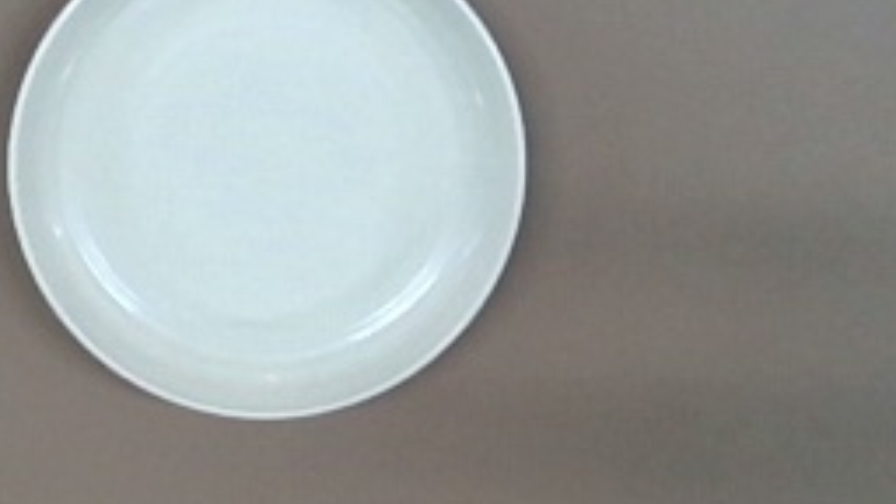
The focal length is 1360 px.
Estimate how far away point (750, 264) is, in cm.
55.4
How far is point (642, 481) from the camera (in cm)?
57.3
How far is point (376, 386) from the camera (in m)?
0.540
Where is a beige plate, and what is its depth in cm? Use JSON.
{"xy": [267, 162], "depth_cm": 53.8}
